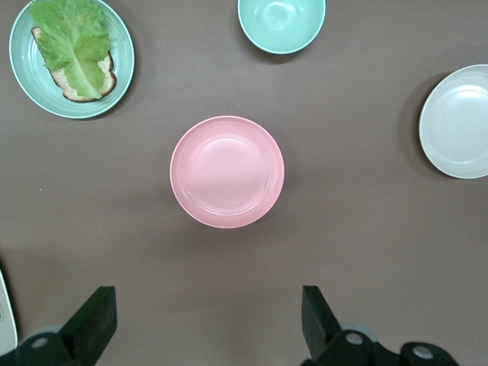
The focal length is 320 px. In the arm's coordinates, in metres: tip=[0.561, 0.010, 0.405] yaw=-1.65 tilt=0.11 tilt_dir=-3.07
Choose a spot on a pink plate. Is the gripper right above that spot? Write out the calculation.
Pink plate: at (226, 169)
Going straight down, the gripper lands at: (220, 164)
Gap right in the image ~ 0.011 m
Gap up in the image ~ -0.009 m
Image right, in the arm's axes = (cos(yaw), sin(yaw)) = (cos(-1.65), sin(-1.65)) = (-0.079, -0.997)
Image up, in the arm's axes = (-sin(yaw), cos(yaw)) = (0.997, -0.079)
Move = gap right * image right + gap up * image up = 0.011 * (-0.079, -0.997) + (-0.009) * (0.997, -0.079) = (-0.010, -0.010) m
New position = tip + move = (0.561, 0.010) + (-0.010, -0.010) = (0.551, 0.000) m
Distance to move = sqrt((-0.010)**2 + (-0.010)**2) = 0.014 m
Lined up (within 0.02 m)? 0.014 < 0.02, so yes
